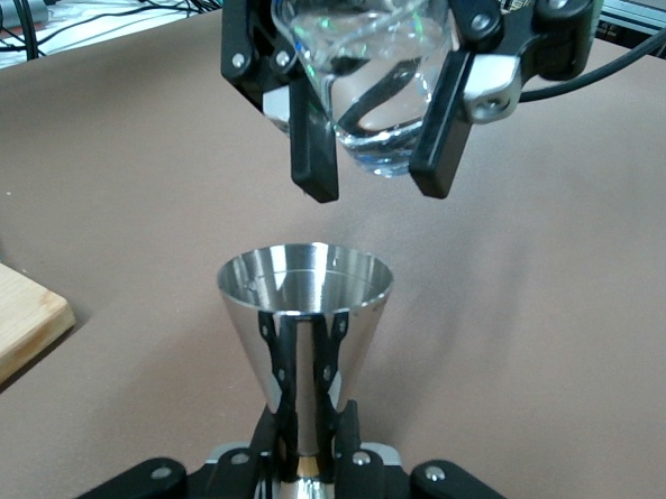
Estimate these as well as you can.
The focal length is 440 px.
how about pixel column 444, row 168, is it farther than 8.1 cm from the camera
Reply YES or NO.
YES

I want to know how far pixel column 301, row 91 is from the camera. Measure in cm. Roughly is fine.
Around 17 cm

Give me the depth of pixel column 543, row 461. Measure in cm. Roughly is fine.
Around 22 cm

